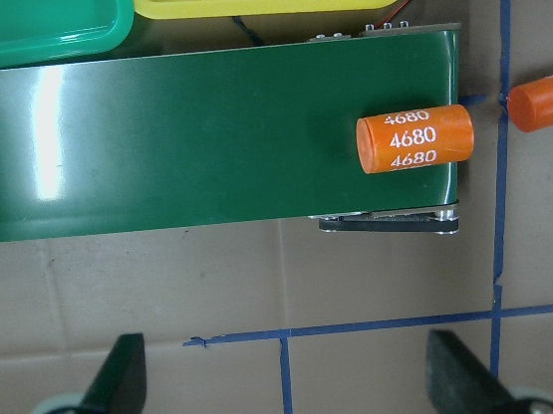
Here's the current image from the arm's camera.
The approach depth from the fingertips to the orange cylinder at pixel <418, 137> is about 20.6 centimeters.
To be aimed dead at the orange cylinder at pixel <418, 137>, I should move in my camera view up.
